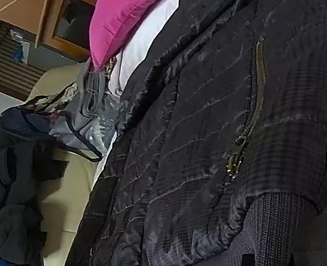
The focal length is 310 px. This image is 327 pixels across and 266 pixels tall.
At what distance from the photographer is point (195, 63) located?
392 mm

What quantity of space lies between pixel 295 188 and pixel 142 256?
22.6 centimetres

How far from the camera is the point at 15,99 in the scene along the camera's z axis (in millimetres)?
4268

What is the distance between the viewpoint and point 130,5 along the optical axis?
74.1 cm

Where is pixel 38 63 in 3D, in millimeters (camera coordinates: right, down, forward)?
(-1985, -1082, 4465)

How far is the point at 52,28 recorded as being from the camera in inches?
49.24

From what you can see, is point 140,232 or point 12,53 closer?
point 140,232

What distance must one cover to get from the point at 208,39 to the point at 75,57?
1.148 meters

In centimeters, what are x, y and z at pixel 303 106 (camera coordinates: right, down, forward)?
(6.4, -1.3, 13.3)

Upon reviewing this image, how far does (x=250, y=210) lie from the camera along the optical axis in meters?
0.113

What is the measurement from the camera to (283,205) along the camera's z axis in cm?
10.4

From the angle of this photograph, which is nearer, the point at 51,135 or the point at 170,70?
the point at 170,70

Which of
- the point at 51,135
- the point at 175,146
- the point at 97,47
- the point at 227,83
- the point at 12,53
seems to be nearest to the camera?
the point at 227,83

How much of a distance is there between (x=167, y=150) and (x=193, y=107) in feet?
0.177

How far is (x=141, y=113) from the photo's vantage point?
53.3 cm

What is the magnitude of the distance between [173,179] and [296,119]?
16.8 centimetres

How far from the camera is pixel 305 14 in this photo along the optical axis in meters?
0.194
